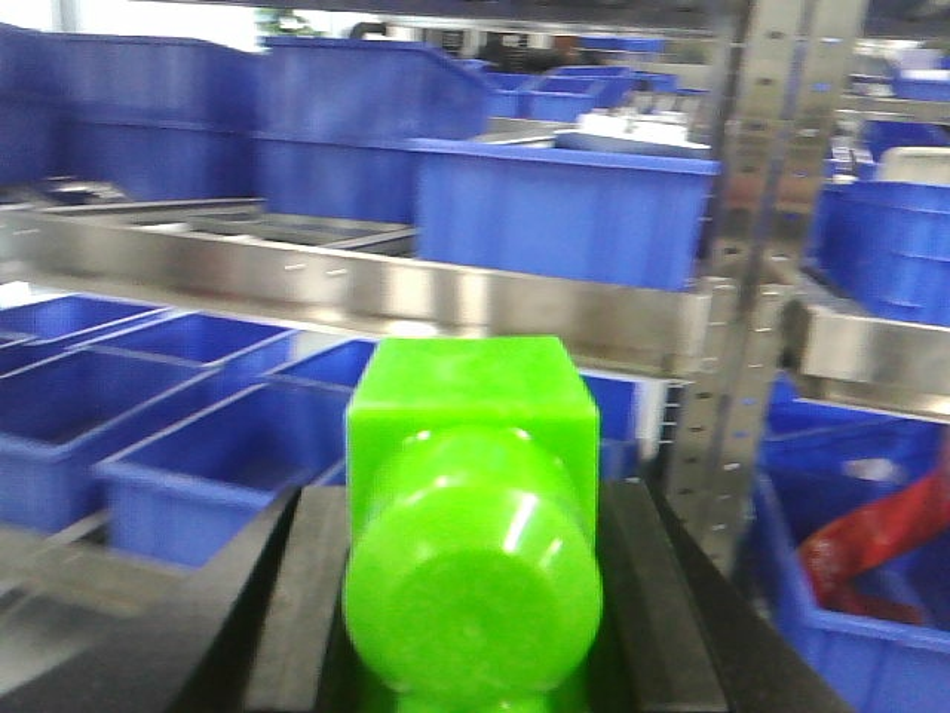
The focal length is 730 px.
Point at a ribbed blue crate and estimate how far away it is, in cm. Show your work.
Pixel: (542, 211)
Edge pixels: (419, 204), (700, 226)
Apparent size = √((700 - 419)² + (226 - 204)²) = 282 px
Real size ≈ 33.0 cm
Depth = focal length × real size / apparent size = 730 × 33.0 / 282 = 85.4 cm
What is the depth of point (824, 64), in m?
0.845
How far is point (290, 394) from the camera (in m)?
1.564
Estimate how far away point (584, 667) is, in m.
0.091
